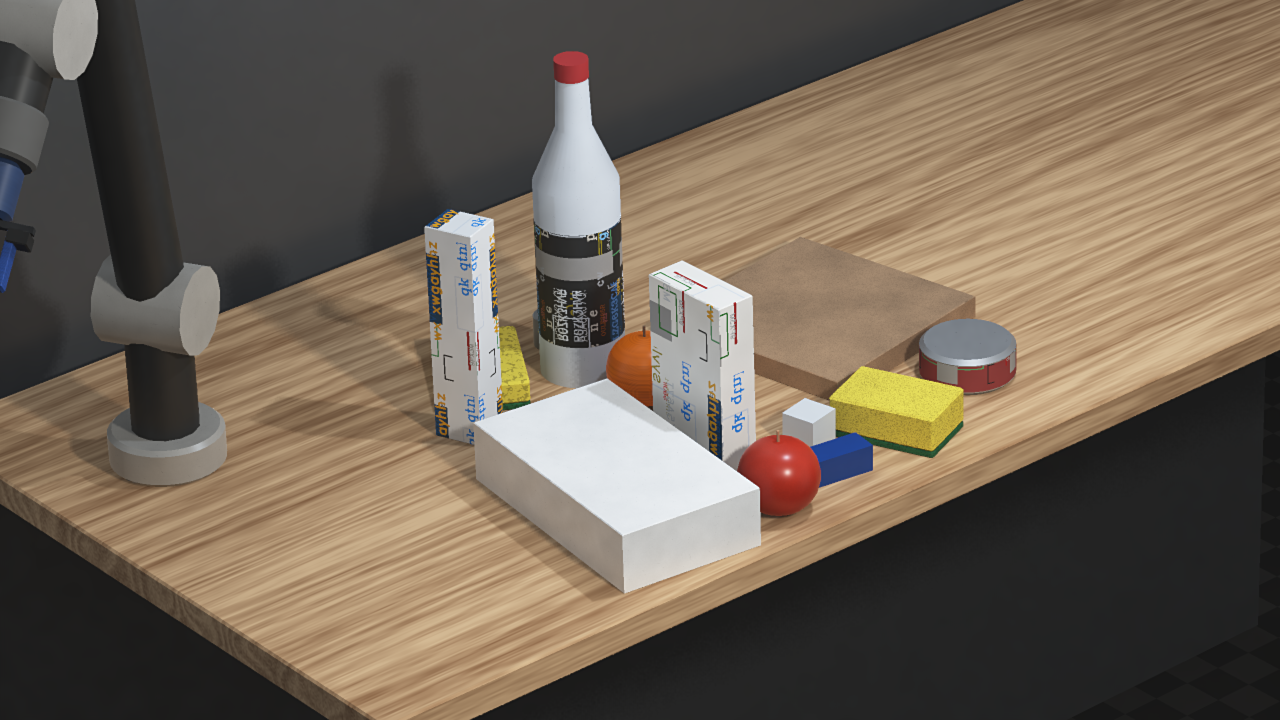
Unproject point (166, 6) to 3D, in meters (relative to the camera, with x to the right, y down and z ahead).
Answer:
(-0.418, -0.312, 4.658)

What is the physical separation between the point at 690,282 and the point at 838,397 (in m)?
0.186

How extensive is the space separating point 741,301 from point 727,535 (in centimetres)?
19.9

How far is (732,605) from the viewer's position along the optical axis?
17.772 ft

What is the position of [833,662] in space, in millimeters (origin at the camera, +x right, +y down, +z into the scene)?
(204, 318, 5551)

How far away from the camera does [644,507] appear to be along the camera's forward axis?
4.326m

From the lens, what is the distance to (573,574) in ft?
14.254

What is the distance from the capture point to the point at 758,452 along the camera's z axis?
14.413ft

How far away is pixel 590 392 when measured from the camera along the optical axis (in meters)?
4.503

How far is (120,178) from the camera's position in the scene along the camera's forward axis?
14.274 feet

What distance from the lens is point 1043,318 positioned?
4.717 metres

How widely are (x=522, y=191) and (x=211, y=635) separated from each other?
83.5 centimetres

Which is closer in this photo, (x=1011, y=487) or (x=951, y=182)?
(x=951, y=182)

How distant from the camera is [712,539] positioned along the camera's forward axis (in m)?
4.344

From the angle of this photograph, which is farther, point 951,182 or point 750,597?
point 750,597

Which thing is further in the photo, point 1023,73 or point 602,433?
point 1023,73

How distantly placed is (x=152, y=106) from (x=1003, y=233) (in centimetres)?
91.3
